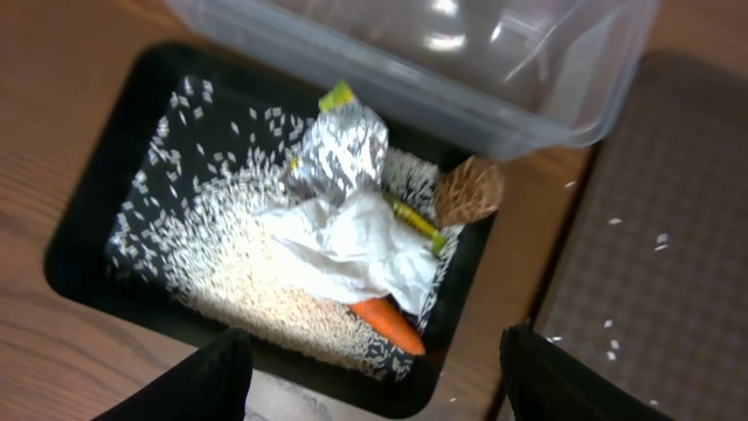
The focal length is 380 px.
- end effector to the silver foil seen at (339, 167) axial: 7 inches
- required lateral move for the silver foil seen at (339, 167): Left
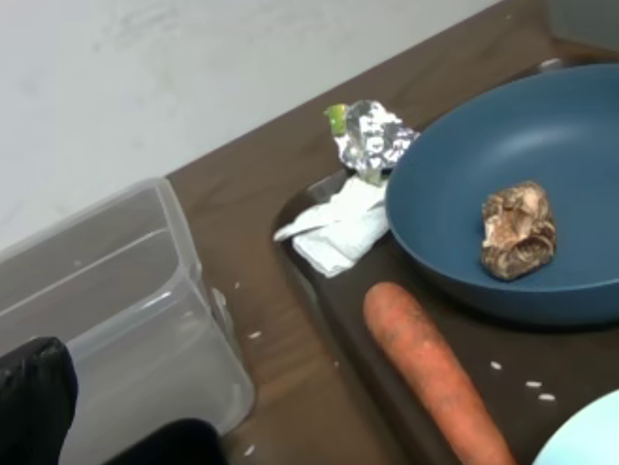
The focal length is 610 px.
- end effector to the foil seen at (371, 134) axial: 14 inches
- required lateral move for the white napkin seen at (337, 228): Left
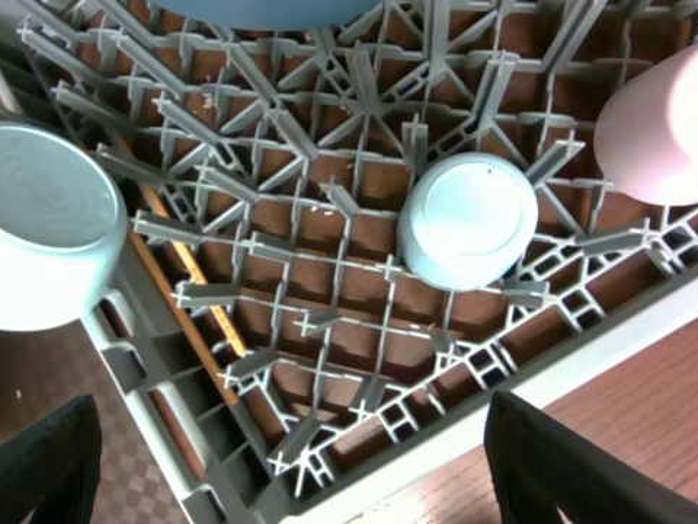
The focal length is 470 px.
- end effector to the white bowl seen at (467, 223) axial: 5 inches
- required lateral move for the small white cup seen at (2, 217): Left
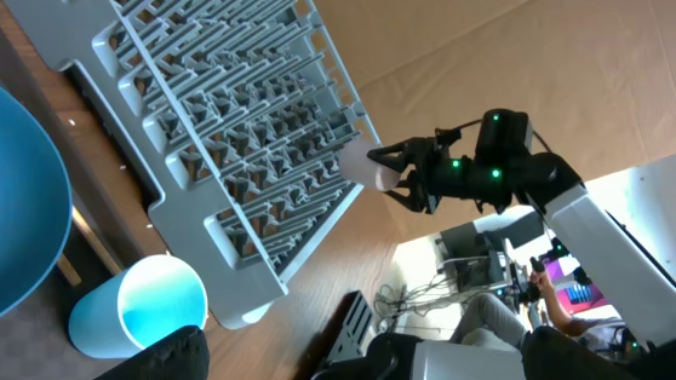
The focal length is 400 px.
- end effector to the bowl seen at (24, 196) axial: 8 inches
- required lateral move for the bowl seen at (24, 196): Left
